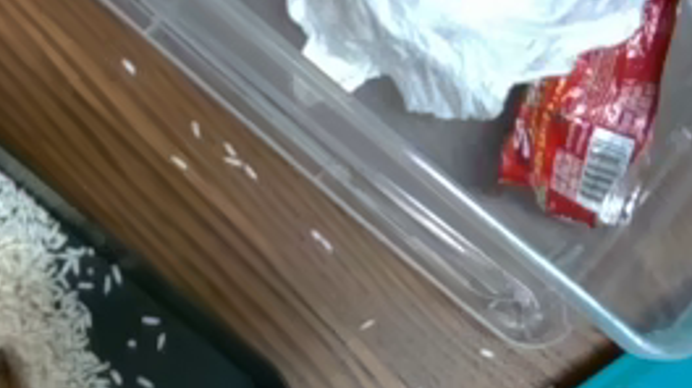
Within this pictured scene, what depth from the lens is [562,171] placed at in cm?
33.5

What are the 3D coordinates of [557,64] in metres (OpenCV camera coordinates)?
(0.078, -0.047, 0.319)

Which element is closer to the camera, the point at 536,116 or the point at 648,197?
the point at 536,116

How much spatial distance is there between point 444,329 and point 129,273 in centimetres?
12.5

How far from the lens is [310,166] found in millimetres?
341

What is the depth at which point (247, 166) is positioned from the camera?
1.111 feet

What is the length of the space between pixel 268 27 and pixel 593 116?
13.0cm

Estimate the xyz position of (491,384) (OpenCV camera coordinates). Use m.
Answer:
(0.060, 0.078, 0.341)

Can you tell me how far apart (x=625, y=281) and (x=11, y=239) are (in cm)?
24.0

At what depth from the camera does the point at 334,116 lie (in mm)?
340

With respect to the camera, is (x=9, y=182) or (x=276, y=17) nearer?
(x=9, y=182)

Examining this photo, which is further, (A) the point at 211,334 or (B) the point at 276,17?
(B) the point at 276,17

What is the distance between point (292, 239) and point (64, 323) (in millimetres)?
91

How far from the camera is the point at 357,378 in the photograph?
33.3 centimetres

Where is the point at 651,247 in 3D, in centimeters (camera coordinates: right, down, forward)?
(12.7, 2.3, 35.0)

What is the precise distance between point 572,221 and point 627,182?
0.089 feet

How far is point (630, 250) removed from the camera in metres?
0.350

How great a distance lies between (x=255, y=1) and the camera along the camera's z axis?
348 millimetres

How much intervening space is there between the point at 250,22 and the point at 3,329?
0.477 ft

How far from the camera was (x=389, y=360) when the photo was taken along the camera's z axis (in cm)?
33.6

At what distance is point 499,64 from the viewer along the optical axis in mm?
312
